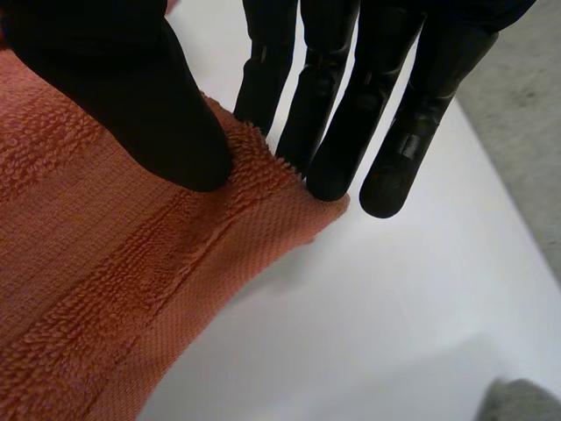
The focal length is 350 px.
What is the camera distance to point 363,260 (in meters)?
0.224

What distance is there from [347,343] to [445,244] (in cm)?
16.2

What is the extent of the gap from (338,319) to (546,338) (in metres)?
0.303

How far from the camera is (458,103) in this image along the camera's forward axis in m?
0.507

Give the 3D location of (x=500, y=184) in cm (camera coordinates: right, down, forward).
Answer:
(30.6, -3.2, 47.1)

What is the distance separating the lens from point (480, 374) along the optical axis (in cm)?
25.1

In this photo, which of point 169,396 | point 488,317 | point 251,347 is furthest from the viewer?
point 488,317

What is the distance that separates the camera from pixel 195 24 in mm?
219

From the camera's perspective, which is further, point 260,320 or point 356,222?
point 356,222

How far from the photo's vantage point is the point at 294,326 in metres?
0.173

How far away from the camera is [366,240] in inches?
9.21

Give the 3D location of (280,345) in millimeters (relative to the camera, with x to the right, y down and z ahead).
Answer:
(2, 65, 164)

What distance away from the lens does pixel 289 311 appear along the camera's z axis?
175 mm

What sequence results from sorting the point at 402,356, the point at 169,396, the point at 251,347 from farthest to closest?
the point at 402,356, the point at 251,347, the point at 169,396

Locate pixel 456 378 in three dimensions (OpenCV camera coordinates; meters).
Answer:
(0.121, 0.115, 0.231)

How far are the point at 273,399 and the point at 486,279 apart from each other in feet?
0.856

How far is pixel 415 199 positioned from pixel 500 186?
25.7 centimetres

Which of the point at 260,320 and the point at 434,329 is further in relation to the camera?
the point at 434,329

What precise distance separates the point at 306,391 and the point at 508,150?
1.533 ft

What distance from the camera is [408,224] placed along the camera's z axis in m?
0.275

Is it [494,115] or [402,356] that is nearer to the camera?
[402,356]

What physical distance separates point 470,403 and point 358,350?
107mm

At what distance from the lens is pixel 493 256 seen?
1.156 feet
